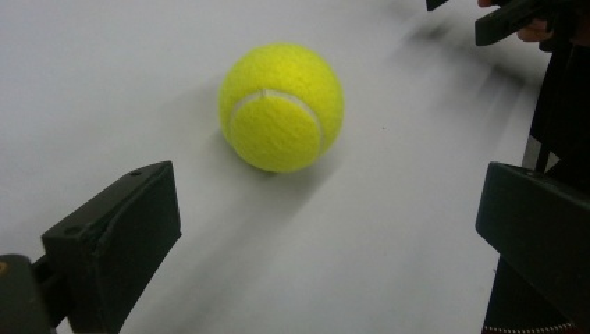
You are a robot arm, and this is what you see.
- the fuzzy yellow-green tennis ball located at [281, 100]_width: 2.3 inches
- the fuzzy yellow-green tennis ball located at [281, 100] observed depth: 5.2 inches
